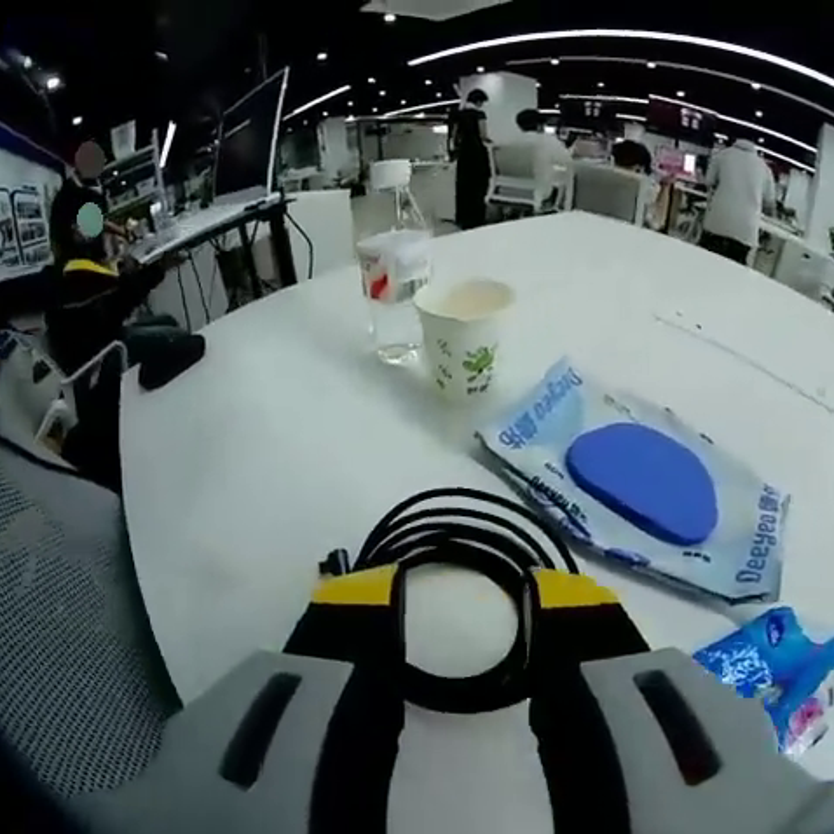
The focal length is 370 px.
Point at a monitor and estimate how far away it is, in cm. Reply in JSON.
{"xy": [245, 135], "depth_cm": 47.0}
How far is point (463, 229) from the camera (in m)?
3.59
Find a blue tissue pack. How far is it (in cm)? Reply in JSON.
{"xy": [714, 545], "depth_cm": 17.7}
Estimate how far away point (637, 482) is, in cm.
21.1
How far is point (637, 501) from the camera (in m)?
0.20
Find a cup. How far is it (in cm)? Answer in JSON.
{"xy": [463, 332], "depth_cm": 23.9}
